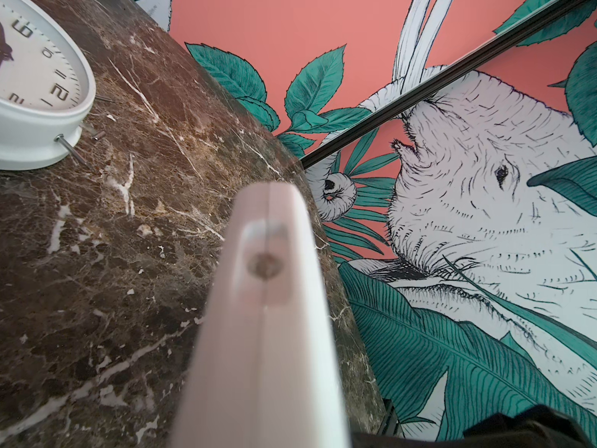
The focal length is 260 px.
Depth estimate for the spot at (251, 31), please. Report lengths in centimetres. 52.3 centimetres
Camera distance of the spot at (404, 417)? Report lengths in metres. 0.706 metres
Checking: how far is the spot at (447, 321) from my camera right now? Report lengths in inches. 27.8 inches
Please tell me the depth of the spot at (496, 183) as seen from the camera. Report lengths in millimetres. 718 millimetres
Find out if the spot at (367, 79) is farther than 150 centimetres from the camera no
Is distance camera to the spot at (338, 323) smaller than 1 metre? yes
